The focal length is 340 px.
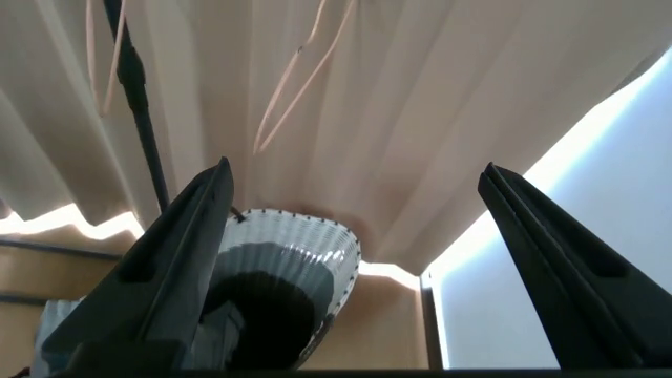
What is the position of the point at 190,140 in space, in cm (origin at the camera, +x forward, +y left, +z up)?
(82.2, 35.4, 12.2)

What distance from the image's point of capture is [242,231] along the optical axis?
81.3cm

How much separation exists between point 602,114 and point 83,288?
1.409 metres

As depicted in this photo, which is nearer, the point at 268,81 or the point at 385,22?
the point at 385,22

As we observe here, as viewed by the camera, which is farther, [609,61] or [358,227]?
[358,227]

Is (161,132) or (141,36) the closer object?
(141,36)

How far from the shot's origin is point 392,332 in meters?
1.182

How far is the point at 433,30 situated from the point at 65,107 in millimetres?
827

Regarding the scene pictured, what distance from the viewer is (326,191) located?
943 millimetres

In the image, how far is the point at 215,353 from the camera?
894mm

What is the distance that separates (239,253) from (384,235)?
0.465 m

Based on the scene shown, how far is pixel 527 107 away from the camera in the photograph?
2.260 feet

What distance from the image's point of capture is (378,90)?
68.1 cm

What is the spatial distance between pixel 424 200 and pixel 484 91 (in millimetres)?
370

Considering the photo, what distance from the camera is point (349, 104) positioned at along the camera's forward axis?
2.335 ft

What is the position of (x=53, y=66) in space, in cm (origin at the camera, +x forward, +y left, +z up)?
(71.0, 60.2, 26.2)

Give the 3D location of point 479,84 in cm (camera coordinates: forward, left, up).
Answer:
(65.4, -27.1, 20.3)

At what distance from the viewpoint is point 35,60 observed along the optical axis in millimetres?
685

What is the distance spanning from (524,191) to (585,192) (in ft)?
2.183

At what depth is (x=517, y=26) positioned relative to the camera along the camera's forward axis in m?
0.565

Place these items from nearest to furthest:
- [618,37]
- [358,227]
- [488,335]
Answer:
1. [618,37]
2. [488,335]
3. [358,227]

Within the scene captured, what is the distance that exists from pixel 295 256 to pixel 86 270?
0.670m

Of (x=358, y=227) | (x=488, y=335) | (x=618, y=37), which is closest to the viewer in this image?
(x=618, y=37)
